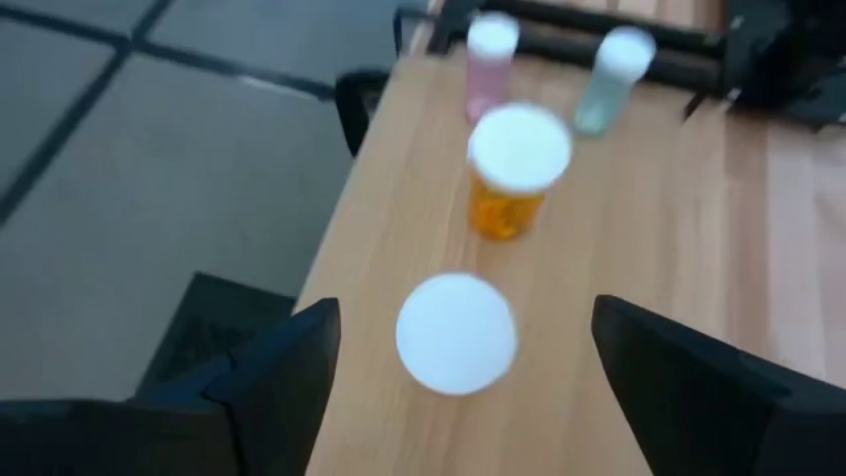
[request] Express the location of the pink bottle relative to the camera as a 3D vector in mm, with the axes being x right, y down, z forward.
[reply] (36, -112, 224)
